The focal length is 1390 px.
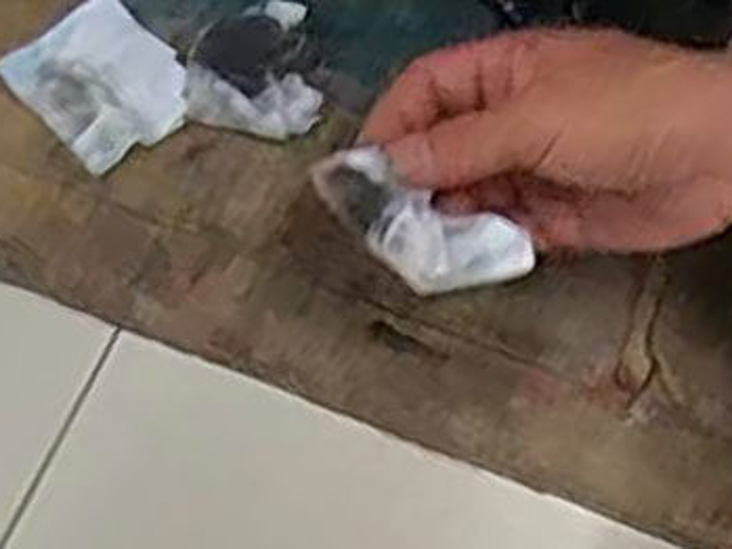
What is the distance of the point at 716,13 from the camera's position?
2.051ft

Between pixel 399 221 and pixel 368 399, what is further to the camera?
pixel 368 399

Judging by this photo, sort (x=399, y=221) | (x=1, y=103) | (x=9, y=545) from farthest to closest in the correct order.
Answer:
(x=1, y=103) → (x=9, y=545) → (x=399, y=221)

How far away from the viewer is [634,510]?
21.10 inches

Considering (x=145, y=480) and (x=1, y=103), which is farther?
(x=1, y=103)

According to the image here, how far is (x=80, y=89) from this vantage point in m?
0.592

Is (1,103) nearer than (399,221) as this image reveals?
No

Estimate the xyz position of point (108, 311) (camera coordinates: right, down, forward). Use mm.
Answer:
(-105, 15, 566)

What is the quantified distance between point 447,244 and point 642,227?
0.218 ft

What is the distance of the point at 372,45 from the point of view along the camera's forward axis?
2.023ft

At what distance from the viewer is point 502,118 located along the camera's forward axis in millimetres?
461

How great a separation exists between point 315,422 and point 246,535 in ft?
0.170

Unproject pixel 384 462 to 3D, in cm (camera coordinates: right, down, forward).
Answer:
(0.7, 7.3, 54.1)

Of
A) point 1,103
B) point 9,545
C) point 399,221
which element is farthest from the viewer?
point 1,103

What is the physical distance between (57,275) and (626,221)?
238 millimetres

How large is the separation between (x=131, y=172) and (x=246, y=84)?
0.062 meters

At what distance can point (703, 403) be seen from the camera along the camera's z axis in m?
0.549

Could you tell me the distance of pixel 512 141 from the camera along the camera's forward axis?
1.501ft

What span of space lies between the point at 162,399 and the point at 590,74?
21.6 cm

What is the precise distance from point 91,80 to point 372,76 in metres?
0.123

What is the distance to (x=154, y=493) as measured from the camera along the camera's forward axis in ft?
1.752

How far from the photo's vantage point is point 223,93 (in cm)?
58.8

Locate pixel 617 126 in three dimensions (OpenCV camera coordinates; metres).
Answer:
(0.081, -0.047, 0.443)
